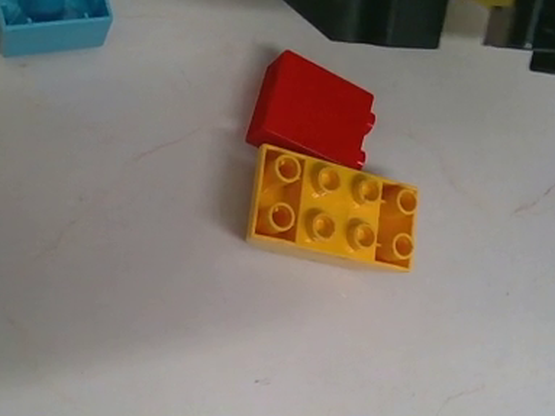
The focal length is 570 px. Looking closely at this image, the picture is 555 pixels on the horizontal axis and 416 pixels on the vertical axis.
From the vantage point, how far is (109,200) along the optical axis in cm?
18.2

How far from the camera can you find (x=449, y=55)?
0.259m

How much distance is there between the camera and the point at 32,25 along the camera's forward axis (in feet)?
0.514

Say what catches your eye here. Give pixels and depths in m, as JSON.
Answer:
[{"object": "white table", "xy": [58, 351], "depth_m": 0.166}]

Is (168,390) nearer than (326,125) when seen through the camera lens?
Yes

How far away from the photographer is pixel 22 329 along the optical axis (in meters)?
0.163

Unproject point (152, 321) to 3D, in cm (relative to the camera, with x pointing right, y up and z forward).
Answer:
(-4.1, -3.7, 18.1)

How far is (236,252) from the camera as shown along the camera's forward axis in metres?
0.198

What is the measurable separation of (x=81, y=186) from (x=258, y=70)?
79mm

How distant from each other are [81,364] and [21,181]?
0.059 meters

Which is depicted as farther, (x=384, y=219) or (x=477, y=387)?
(x=477, y=387)

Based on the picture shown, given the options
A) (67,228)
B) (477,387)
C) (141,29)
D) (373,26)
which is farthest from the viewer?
(477,387)

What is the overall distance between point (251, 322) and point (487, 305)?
11.0 centimetres

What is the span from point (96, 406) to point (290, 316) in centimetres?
7.4

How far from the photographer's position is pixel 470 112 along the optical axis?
0.851 ft

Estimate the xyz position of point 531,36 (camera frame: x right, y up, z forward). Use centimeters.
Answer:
(5.8, 3.9, 14.0)

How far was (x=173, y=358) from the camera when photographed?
18.1cm

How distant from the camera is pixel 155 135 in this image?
19.3 centimetres
